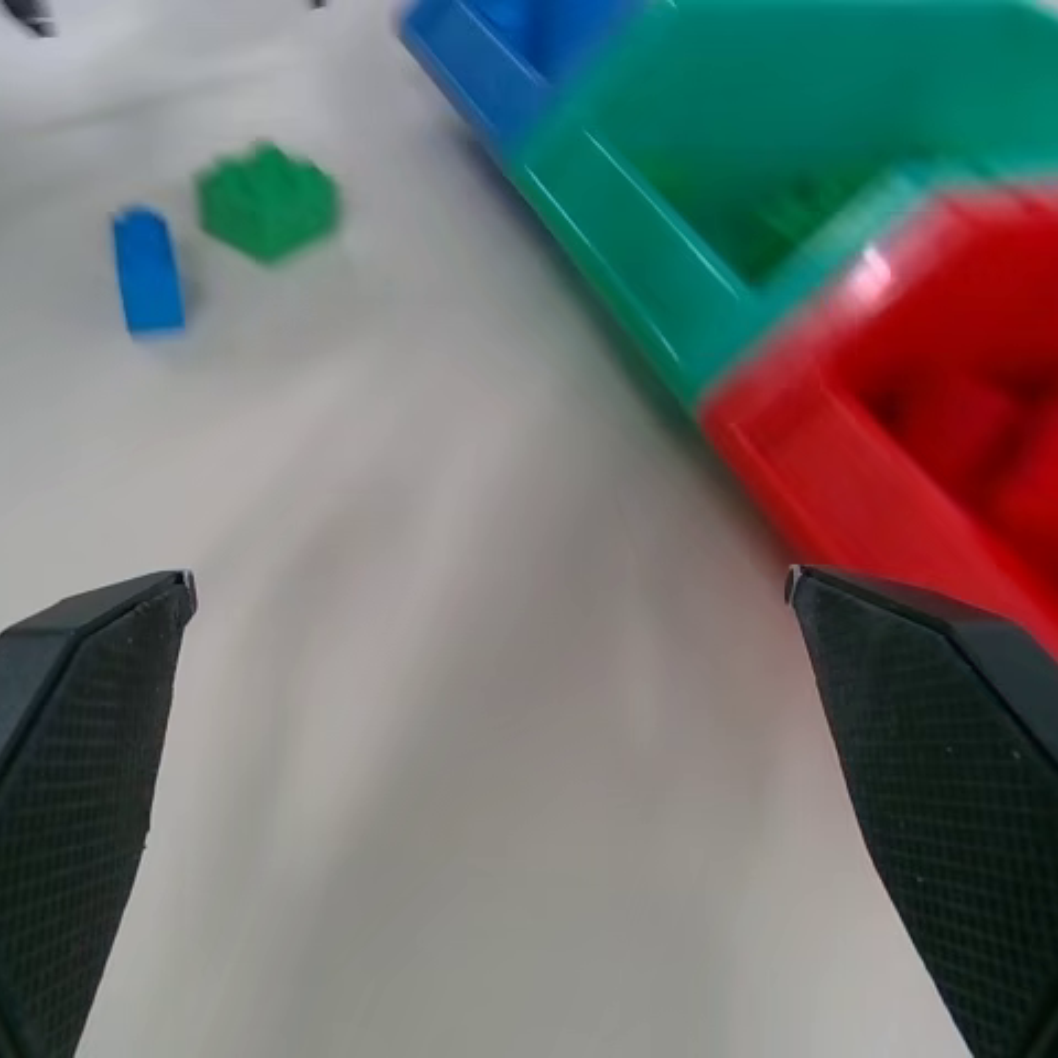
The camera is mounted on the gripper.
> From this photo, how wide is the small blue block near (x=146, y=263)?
1.4 centimetres
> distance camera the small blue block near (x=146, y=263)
23.6 centimetres
